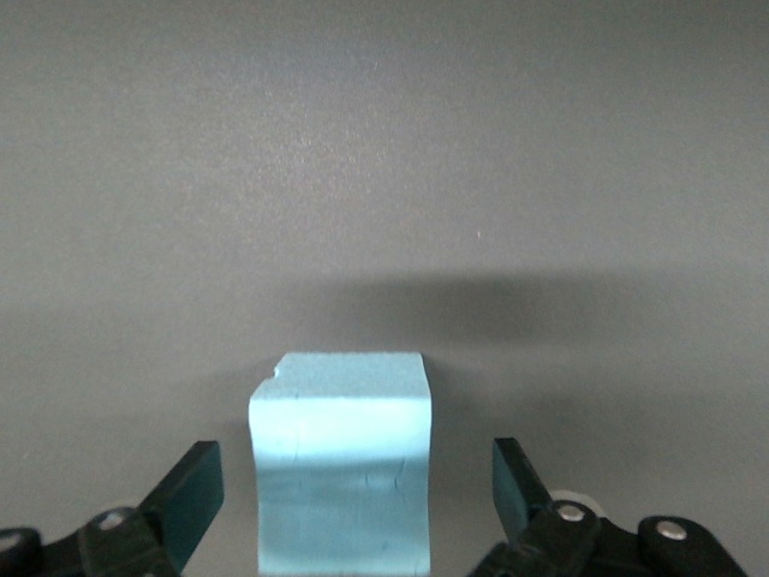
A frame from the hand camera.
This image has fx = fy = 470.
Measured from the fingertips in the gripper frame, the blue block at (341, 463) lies 0 cm left, 1 cm up and 2 cm back.
